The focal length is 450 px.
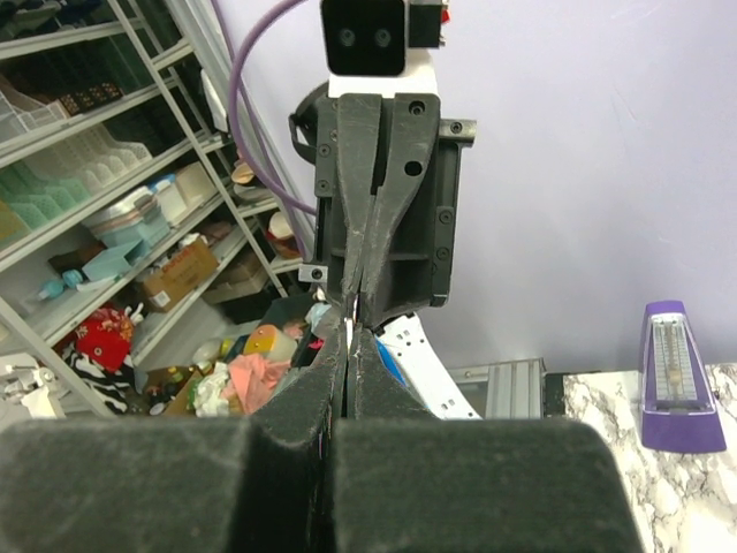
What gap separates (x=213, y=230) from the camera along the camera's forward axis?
2.67 meters

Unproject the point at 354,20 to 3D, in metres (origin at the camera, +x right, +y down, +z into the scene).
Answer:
(-0.008, -0.123, 0.213)

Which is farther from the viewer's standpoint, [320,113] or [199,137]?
[199,137]

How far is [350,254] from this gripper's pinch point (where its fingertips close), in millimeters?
34

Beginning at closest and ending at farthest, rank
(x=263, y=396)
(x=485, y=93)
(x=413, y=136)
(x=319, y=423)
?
1. (x=319, y=423)
2. (x=413, y=136)
3. (x=485, y=93)
4. (x=263, y=396)

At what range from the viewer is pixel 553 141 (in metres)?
0.58

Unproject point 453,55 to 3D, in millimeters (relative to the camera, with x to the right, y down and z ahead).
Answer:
(100, -273, 551)

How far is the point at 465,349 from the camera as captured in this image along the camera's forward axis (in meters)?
0.85

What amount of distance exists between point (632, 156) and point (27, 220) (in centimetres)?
203.8

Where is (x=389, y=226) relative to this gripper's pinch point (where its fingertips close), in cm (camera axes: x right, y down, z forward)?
(1.3, -4.0, 3.1)

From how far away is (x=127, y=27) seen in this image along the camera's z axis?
2097mm

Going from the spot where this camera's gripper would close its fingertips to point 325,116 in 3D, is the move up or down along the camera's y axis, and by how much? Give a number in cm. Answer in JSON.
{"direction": "up", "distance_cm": 10.1}

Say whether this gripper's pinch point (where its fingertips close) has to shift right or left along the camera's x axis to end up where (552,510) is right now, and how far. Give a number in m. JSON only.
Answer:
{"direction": "right", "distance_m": 0.018}

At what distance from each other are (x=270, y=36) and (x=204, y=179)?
2073 mm

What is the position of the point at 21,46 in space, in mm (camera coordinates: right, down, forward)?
(-1407, -933, 1799)

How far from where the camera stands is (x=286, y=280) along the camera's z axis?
277.2 cm

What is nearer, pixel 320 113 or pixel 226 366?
pixel 320 113

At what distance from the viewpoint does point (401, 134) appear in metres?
0.20

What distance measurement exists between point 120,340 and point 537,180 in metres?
1.75

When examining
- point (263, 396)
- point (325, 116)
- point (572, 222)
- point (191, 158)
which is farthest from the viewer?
point (191, 158)

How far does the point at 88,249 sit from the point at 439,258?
2273 mm

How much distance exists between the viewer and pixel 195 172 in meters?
2.45

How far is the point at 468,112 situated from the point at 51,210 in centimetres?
188.4

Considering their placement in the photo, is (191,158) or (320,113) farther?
(191,158)

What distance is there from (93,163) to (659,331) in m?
2.37

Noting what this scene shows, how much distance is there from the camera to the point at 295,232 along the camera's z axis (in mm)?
763

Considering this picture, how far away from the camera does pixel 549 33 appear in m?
0.51
